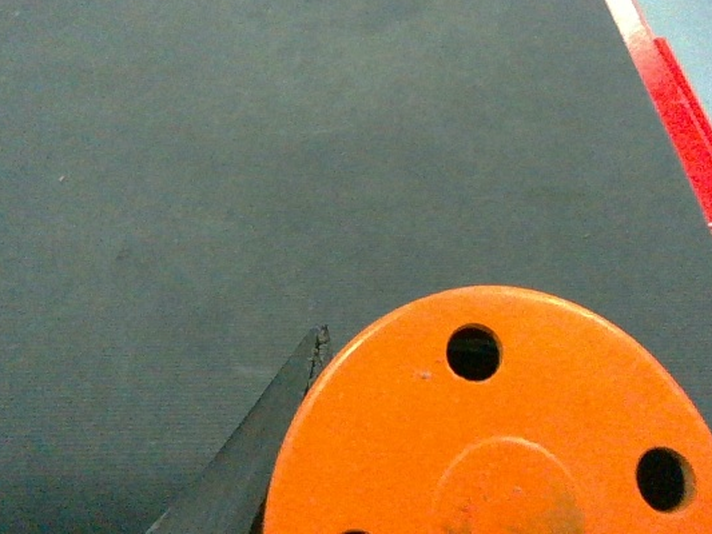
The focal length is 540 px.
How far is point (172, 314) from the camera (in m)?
0.314
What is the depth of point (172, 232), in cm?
35.4
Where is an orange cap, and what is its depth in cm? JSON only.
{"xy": [508, 429], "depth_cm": 6.3}
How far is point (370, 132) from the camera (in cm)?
41.6
